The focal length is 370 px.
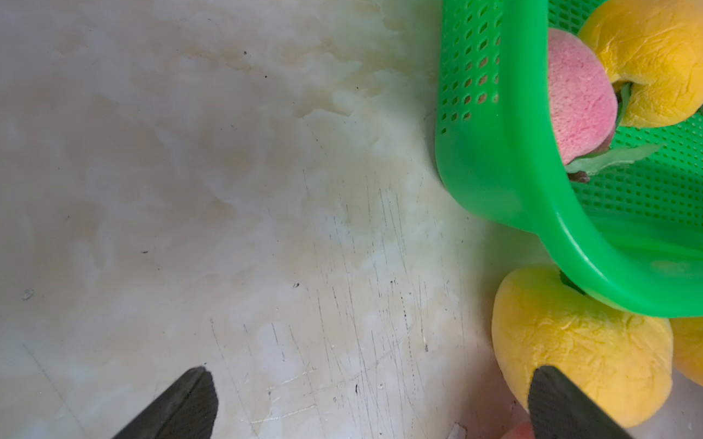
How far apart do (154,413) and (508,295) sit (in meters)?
0.152

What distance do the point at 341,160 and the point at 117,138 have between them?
0.300 ft

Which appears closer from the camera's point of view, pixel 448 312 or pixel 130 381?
pixel 130 381

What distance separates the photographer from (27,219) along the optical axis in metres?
0.132

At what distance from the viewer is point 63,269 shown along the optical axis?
13.6cm

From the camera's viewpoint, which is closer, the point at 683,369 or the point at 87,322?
the point at 87,322

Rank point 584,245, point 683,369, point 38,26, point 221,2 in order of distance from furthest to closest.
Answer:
point 683,369
point 221,2
point 38,26
point 584,245

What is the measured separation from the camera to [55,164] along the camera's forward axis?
135 mm

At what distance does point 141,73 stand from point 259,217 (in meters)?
0.071

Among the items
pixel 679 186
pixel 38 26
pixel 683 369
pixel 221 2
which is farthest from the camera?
pixel 679 186

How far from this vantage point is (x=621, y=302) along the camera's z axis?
0.363 ft

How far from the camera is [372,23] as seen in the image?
184 mm

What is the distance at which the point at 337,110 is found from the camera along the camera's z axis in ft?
0.576

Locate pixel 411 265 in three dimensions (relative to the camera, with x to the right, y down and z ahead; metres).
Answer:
(0.032, 0.021, 0.189)

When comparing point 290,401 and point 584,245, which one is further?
point 290,401

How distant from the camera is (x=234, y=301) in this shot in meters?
0.157

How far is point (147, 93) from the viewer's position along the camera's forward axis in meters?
0.146

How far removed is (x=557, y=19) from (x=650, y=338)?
193 mm

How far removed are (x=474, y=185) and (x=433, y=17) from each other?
0.102 metres

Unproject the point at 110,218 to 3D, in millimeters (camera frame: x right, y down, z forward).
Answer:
(-90, -1, 141)

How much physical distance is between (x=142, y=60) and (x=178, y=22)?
22mm

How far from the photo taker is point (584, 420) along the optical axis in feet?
0.237

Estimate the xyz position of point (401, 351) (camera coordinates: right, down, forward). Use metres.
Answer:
(0.026, 0.060, 0.187)
